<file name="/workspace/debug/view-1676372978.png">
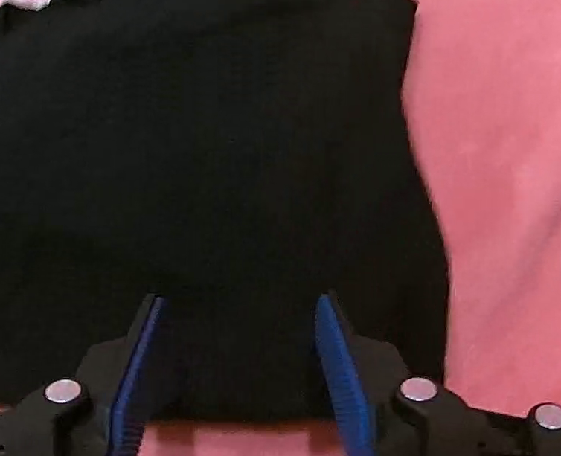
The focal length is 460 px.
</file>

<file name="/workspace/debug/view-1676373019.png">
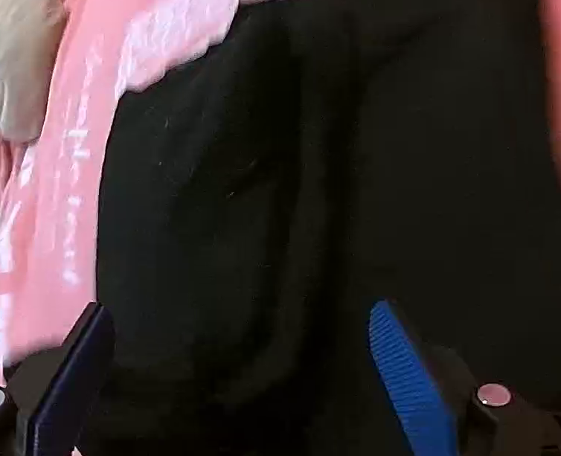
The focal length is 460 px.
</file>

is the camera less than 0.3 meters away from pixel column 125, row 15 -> Nope
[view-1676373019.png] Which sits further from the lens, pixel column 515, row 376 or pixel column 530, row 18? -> Pixel column 530, row 18
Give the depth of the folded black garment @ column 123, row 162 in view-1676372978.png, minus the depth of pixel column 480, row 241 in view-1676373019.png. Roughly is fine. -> 0.04 meters
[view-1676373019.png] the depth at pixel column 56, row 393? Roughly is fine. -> 0.08 meters
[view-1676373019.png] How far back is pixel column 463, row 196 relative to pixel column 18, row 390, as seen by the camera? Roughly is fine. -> 0.09 meters
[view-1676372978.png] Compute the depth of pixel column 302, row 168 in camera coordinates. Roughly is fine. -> 0.18 meters
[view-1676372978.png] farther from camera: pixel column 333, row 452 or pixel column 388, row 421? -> Pixel column 333, row 452
